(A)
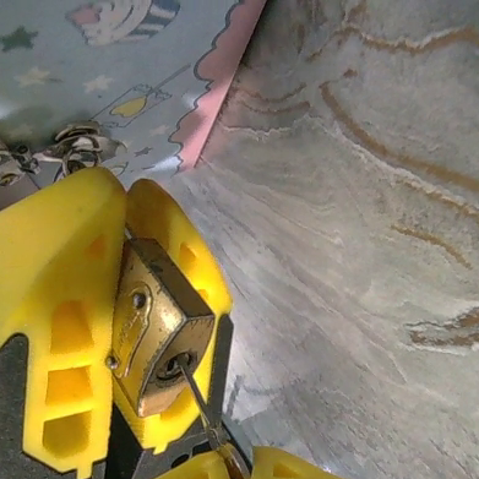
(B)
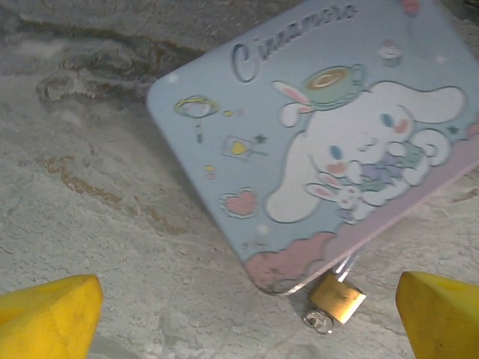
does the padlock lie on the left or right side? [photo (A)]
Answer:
Left
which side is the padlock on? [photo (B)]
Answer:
Right
